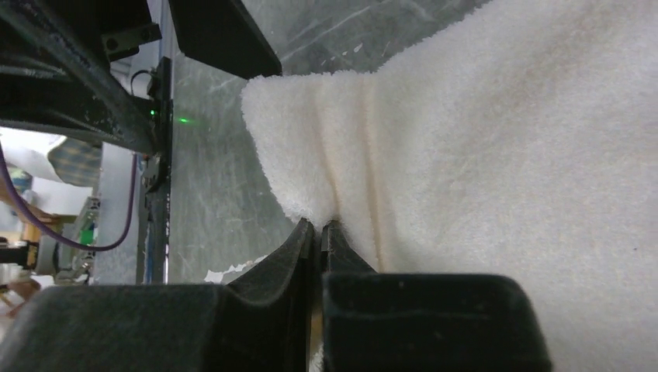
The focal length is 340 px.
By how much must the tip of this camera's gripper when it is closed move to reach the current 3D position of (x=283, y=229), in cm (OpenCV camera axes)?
(-2.9, 1.2, 7.7)

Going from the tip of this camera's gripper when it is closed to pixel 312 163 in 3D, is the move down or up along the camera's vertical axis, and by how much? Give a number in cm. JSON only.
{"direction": "up", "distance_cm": 2.8}

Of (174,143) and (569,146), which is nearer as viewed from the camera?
(569,146)

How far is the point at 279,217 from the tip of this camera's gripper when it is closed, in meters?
0.088

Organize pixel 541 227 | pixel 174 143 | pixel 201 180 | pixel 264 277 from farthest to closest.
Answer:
pixel 174 143, pixel 201 180, pixel 541 227, pixel 264 277

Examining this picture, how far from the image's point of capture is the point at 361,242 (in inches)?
5.54

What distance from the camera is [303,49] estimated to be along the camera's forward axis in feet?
0.779

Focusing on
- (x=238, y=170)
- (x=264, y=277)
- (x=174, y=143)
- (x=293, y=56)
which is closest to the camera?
(x=264, y=277)

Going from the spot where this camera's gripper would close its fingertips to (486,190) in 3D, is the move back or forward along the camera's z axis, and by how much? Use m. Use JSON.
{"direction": "back", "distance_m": 0.036}

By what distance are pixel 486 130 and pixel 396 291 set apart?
95 mm

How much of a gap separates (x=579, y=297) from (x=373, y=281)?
9.2cm

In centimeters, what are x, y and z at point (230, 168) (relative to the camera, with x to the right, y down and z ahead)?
(-9.4, -1.4, 30.1)

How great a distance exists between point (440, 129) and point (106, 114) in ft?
0.385

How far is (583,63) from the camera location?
0.318 ft

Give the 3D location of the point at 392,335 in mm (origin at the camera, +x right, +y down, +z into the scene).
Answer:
(5, 14, 30)

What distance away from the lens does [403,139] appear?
0.446 ft

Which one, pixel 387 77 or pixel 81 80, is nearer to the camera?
pixel 81 80

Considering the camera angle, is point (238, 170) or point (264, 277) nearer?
point (264, 277)

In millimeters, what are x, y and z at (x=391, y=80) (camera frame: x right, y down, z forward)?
(24, -44, 144)

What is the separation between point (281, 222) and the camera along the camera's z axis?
23.0 cm

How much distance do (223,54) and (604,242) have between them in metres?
0.182

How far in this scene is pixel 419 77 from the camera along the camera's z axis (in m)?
0.132

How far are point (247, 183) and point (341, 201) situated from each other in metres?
0.148

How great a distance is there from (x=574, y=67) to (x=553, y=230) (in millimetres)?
49

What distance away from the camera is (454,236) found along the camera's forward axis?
4.74 inches

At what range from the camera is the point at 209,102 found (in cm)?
35.9

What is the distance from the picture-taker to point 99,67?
11.1 centimetres
